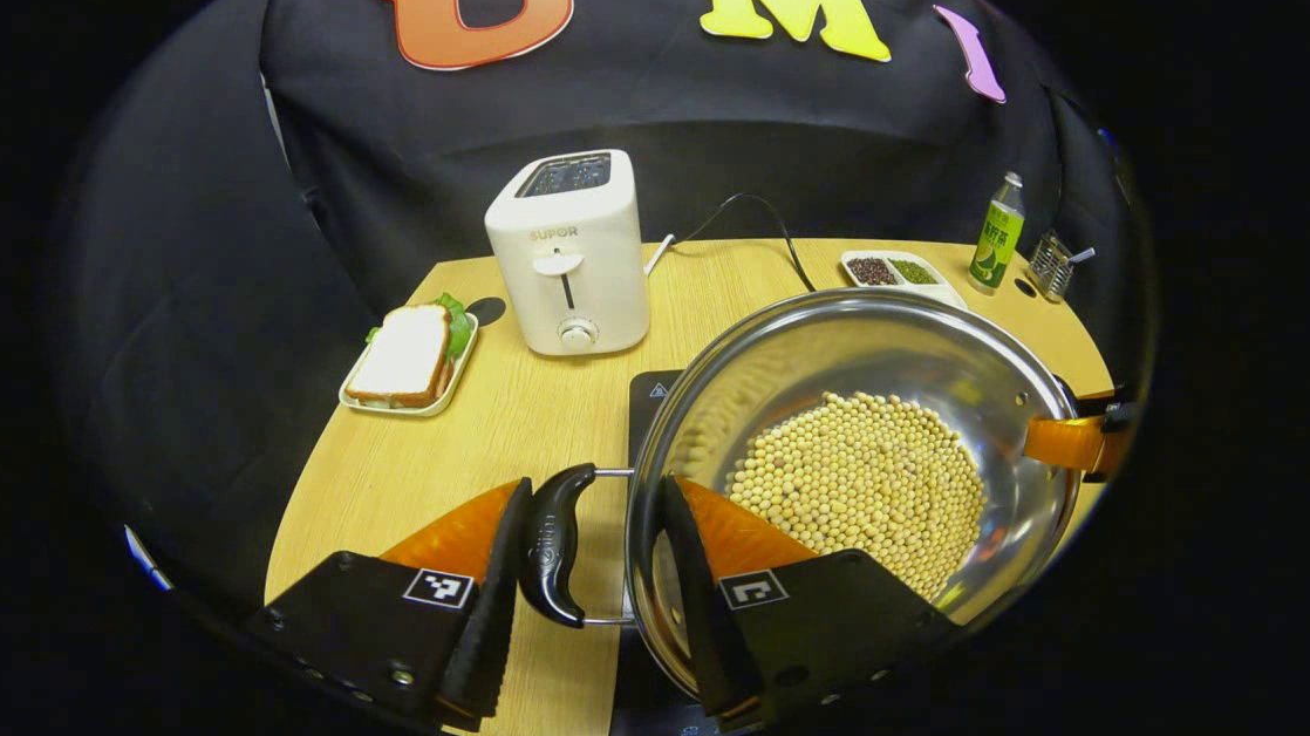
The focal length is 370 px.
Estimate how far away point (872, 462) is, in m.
0.167
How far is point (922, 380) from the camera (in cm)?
18.4
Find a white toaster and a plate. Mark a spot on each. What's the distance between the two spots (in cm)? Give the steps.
White toaster: pixel (567, 253), depth ≈ 25.0 cm
Plate: pixel (452, 383), depth ≈ 29.2 cm
Offset across the image ≈ 15.1 cm
Depth offset = 29.2 - 25.0 = 4.2 cm
Distance = sqrt(offset across the image^2 + depth offset^2) = sqrt(15.1^2 + 4.2^2) = 15.7 cm
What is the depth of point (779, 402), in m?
0.202
